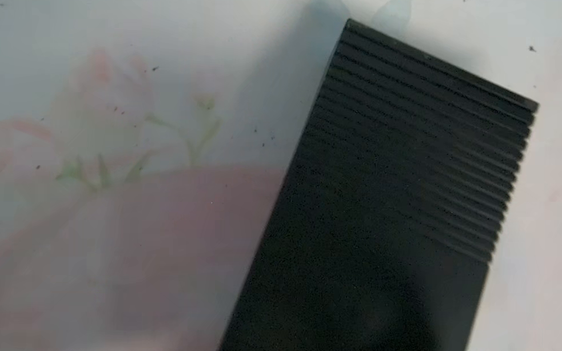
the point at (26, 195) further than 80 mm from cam yes
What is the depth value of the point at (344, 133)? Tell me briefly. I'd say 118 mm.
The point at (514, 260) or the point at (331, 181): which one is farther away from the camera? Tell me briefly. the point at (514, 260)
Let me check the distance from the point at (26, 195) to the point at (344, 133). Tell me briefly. roughly 112 mm
